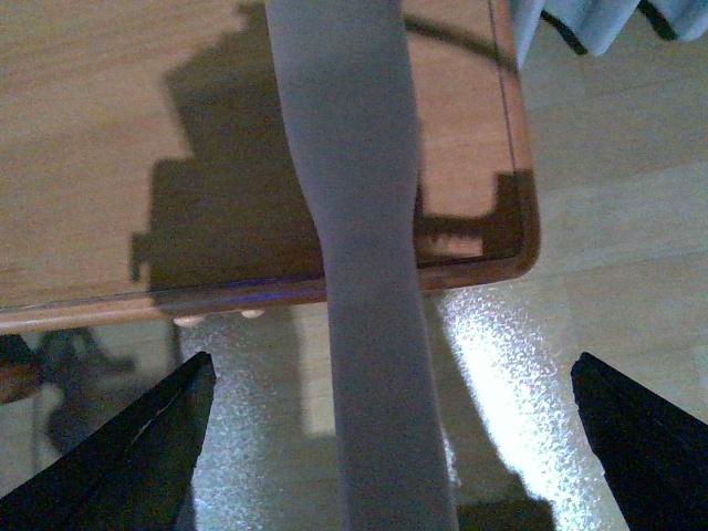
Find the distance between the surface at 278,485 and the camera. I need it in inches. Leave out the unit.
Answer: 25.2
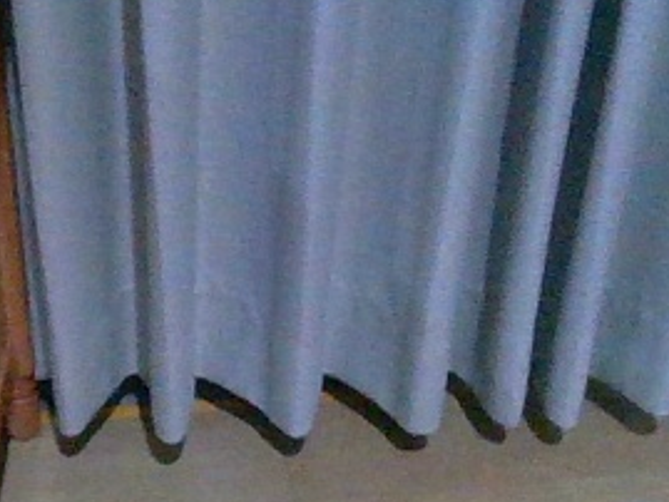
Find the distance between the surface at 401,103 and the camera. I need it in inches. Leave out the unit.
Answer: 32.8
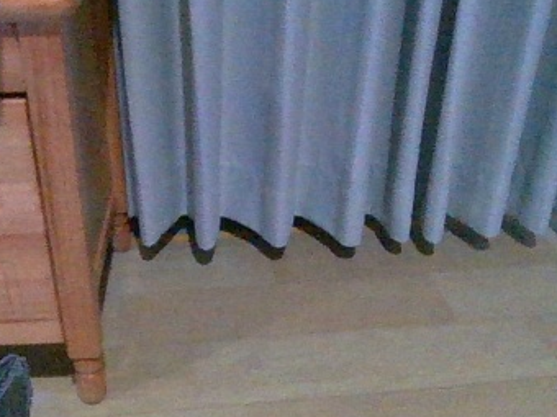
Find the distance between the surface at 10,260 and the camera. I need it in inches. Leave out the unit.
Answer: 27.0
